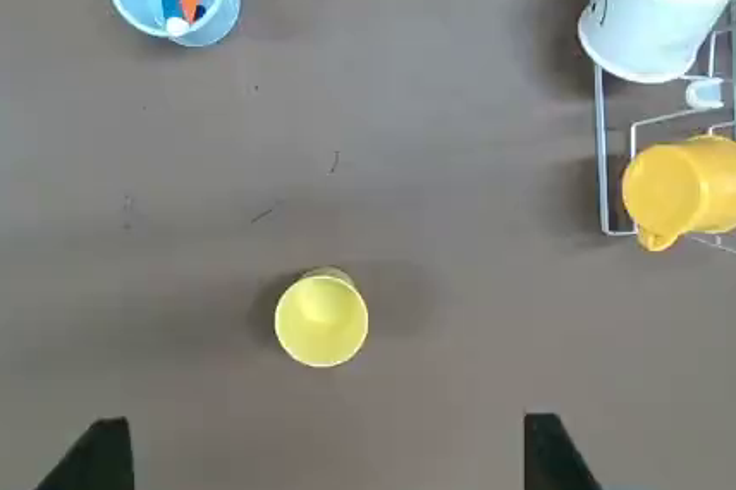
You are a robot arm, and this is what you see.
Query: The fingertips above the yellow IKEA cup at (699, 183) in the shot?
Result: No
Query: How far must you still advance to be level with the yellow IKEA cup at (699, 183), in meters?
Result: 0.31 m
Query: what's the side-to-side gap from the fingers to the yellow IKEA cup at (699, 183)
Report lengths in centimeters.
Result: Right 23 cm
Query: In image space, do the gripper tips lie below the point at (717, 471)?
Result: No
